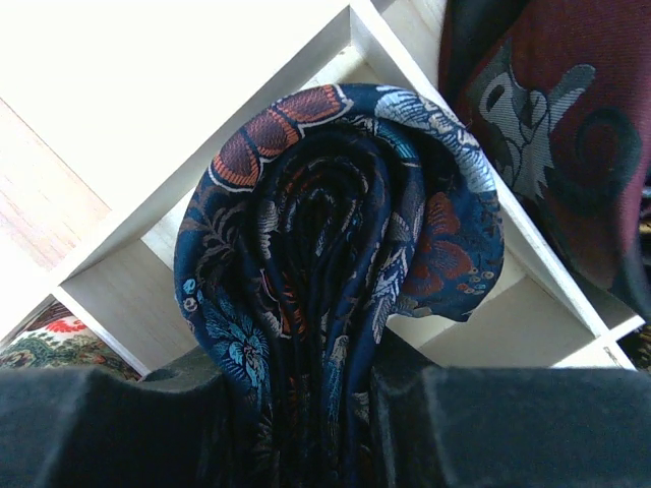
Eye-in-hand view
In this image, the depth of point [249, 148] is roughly 70 mm.
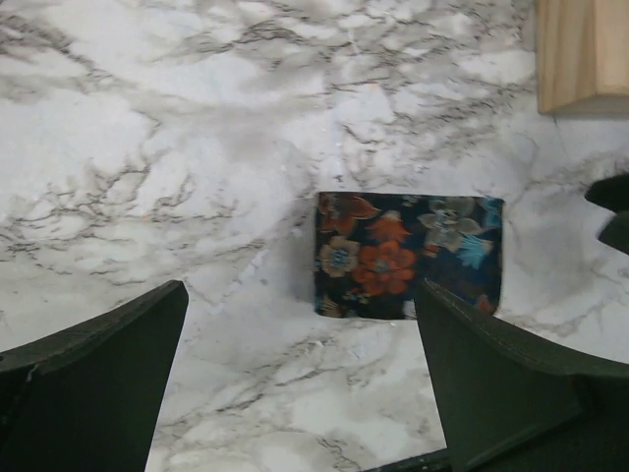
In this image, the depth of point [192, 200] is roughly 238 mm.
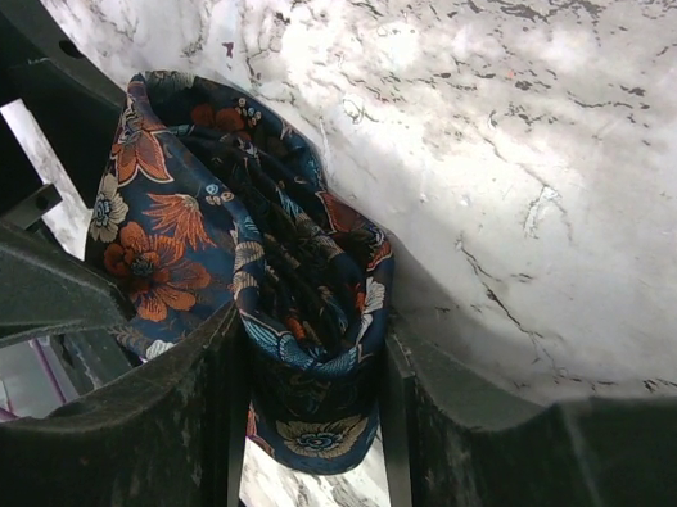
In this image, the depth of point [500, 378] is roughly 129 mm.
